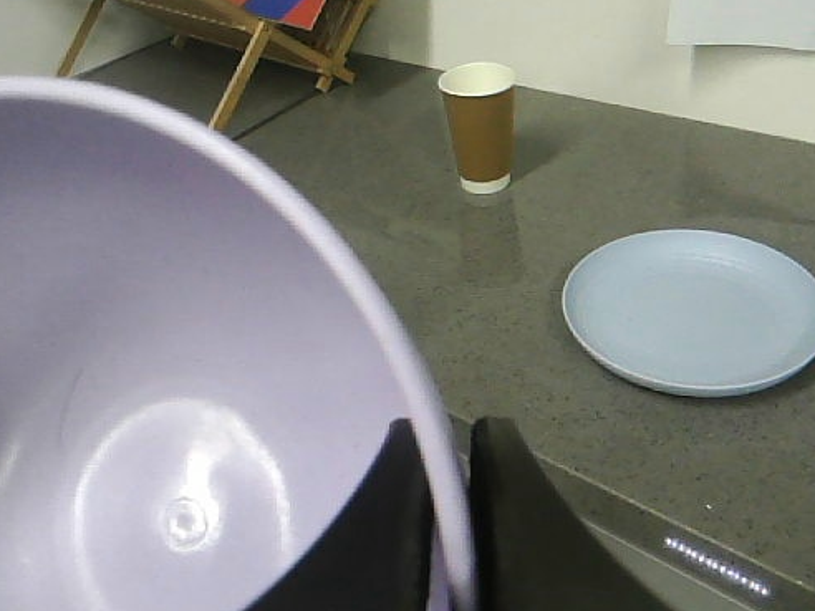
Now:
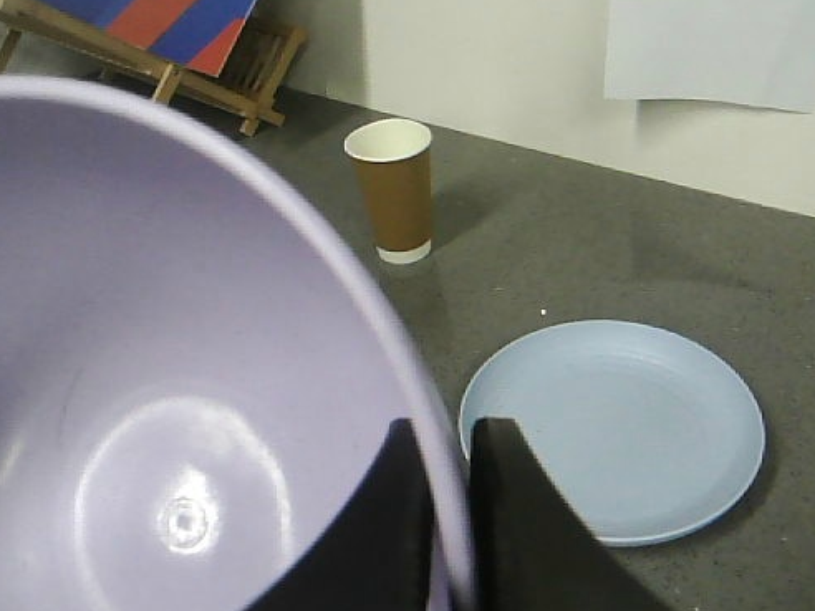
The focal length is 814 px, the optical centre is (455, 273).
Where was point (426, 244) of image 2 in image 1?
[506, 176]
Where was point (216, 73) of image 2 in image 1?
[309, 27]
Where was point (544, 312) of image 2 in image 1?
[619, 229]
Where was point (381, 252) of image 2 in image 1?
[465, 183]
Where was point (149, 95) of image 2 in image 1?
[225, 57]
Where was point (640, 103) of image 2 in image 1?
[696, 51]
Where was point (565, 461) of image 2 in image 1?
[655, 339]
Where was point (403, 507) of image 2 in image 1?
on the gripper
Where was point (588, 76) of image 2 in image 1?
[647, 29]
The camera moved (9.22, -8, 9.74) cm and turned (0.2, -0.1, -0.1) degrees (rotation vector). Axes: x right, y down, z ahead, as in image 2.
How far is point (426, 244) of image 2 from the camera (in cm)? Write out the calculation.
In image 1: (506, 176)
Lens distortion: small
Without the rotation = (506, 176) rotated by (-0.2, 0.1, 0.1) degrees = (508, 179)
Parallax in x = 508 - 426 = 82 px
Pixels from centre = 508 - 455 = 53 px
Depth = (focal length * move right - pixels from centre * move ahead) / parallax = (814 * 9.22 - 53 * 9.74) / 82 = (7505.08 - 516.22) / 82 = 6988.86 / 82 = 85.2 cm
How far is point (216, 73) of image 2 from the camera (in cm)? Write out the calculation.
In image 1: (309, 27)
Lens distortion: small
Without the rotation = (309, 27) rotated by (-0.2, 0.1, 0.1) degrees = (311, 30)
Parallax in x = 311 - 216 = 95 px
Pixels from centre = 311 - 455 = -144 px
Depth = (focal length * move right - pixels from centre * move ahead) / parallax = (814 * 9.22 - (-144) * 9.74) / 95 = (7505.08 - (-1402.56)) / 95 = 8907.64 / 95 = 93.8 cm
